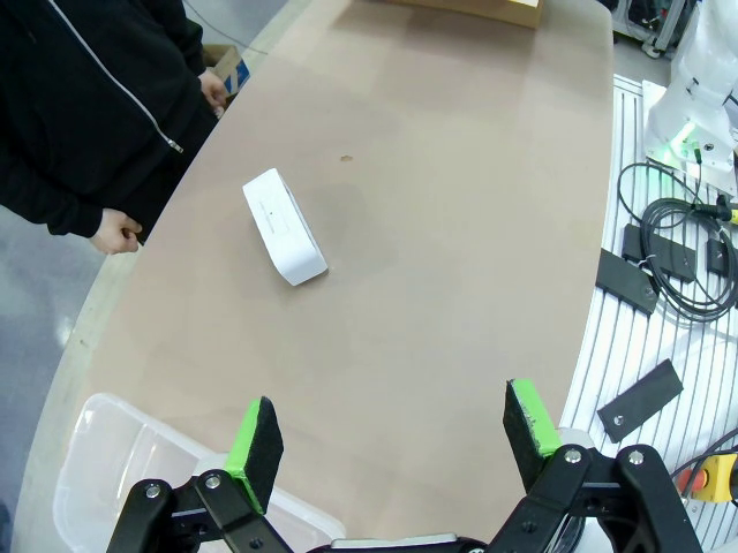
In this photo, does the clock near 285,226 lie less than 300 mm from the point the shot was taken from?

No

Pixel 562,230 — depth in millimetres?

483 mm

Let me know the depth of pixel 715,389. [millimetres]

505 mm

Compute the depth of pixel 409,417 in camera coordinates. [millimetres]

435 mm

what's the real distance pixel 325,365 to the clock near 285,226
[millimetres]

163 mm

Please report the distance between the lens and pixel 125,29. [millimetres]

481 mm

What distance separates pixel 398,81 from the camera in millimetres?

598 mm

